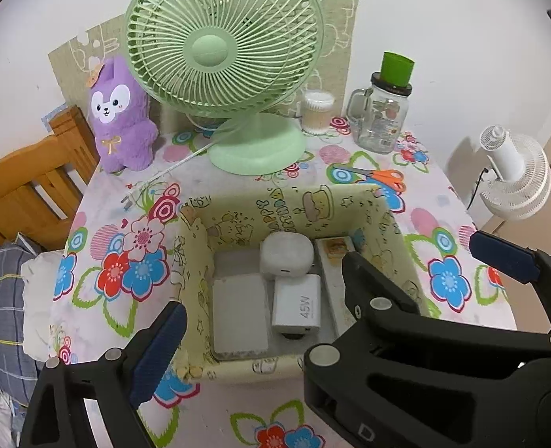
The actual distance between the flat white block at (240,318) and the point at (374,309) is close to 0.172 m.
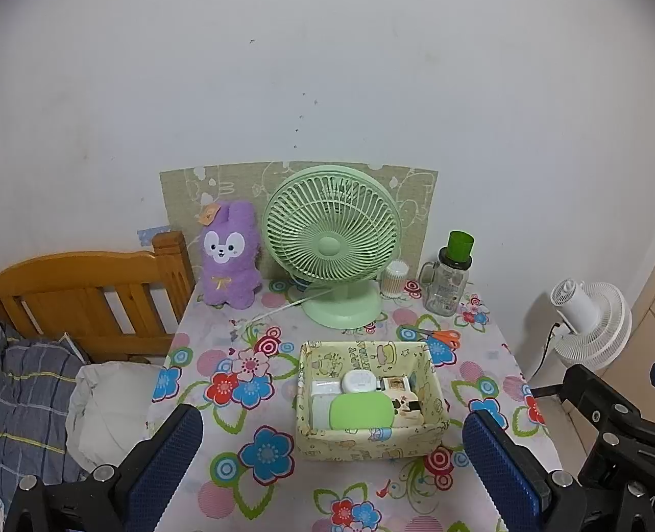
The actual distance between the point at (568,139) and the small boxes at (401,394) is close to 0.739 m.
